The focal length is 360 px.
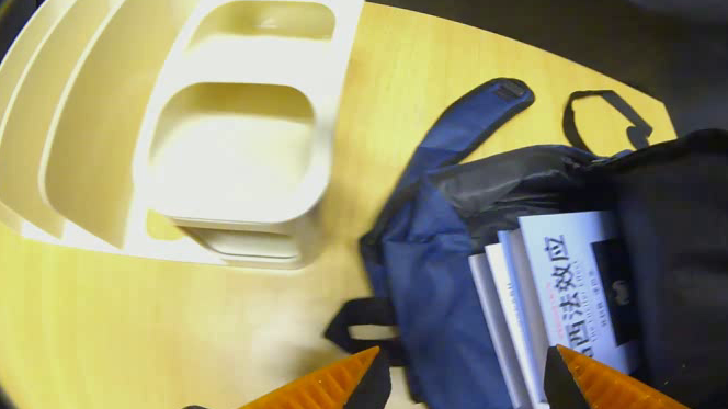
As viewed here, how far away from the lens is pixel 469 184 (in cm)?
27.0

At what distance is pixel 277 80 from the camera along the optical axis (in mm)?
164

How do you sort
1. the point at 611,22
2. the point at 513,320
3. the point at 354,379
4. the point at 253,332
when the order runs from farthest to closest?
the point at 611,22, the point at 253,332, the point at 513,320, the point at 354,379

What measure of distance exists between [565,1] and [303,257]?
460mm

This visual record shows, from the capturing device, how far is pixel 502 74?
41.1 cm

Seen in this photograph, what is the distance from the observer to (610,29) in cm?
33.9

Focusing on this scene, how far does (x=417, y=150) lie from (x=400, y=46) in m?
0.189

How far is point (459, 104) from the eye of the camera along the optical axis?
36.8 centimetres

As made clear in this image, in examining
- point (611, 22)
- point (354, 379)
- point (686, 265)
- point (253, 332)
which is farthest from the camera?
point (611, 22)

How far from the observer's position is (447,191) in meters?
0.272

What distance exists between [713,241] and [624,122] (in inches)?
13.81

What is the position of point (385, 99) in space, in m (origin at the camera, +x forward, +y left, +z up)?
(0.374, -0.018, 0.133)

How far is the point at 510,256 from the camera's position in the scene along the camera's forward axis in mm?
229

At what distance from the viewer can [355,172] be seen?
1.086ft

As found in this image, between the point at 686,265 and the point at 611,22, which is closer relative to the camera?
the point at 686,265

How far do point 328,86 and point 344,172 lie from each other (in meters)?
0.158

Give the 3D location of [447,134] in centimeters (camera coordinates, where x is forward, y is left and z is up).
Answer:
(33.9, -8.2, 8.2)

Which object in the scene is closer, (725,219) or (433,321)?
(725,219)

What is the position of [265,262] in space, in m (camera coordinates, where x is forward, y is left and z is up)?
(0.266, 0.080, -0.050)

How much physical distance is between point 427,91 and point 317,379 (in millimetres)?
362

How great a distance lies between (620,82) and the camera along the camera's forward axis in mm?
431

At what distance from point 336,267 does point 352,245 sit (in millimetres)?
26

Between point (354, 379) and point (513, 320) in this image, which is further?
point (513, 320)
